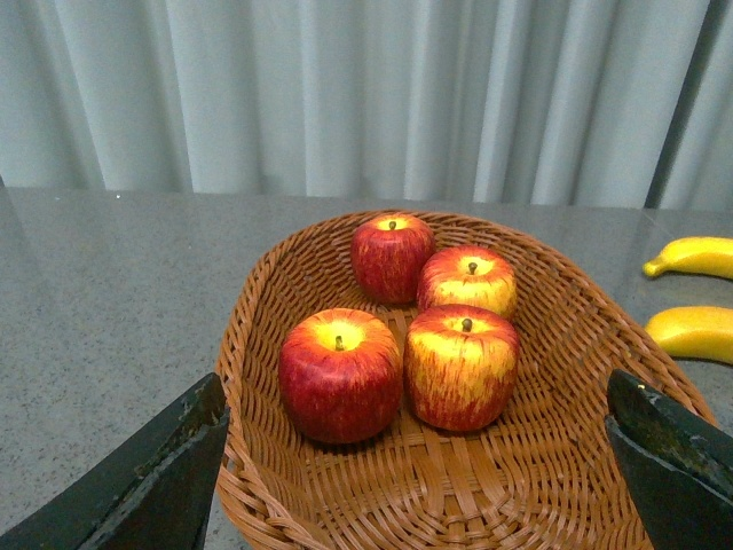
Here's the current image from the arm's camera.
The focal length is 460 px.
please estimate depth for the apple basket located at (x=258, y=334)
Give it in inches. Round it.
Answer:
11
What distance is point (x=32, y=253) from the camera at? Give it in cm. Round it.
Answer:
49
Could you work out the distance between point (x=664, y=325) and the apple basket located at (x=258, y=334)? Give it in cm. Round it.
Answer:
30
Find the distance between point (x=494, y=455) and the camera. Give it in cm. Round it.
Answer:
25
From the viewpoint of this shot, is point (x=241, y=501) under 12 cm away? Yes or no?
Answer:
No.
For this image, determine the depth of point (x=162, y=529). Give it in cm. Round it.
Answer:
7
